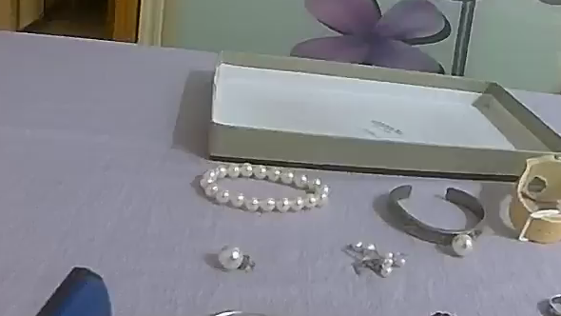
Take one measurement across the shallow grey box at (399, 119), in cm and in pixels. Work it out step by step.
Real size ≈ 30.9 cm
Edge pixels: (212, 104), (557, 133)
Size in the image = √((557 − 212)² + (133 − 104)²) = 346 px
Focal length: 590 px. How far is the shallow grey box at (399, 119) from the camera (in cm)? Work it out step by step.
Distance = focal length × real size ÷ size in the image = 590 × 30.9 ÷ 346 = 52.7 cm
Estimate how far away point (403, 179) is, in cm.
42.9
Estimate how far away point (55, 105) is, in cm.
43.6
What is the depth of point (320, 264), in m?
0.31
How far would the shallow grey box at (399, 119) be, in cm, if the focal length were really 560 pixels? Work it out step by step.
Distance = focal length × real size ÷ size in the image = 560 × 30.9 ÷ 346 = 50.0 cm
